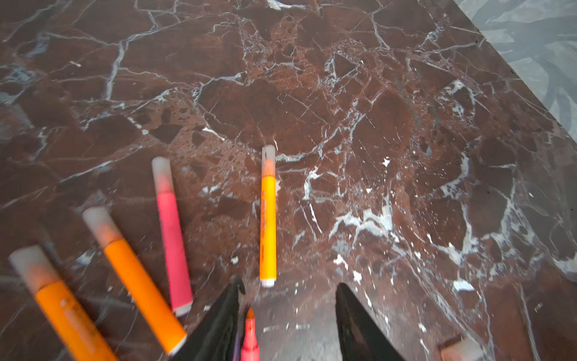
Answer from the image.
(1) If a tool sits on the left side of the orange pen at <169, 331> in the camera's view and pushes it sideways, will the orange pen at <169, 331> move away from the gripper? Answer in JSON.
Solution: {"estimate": "no"}
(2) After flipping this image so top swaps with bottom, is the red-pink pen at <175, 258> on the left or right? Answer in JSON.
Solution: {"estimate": "left"}
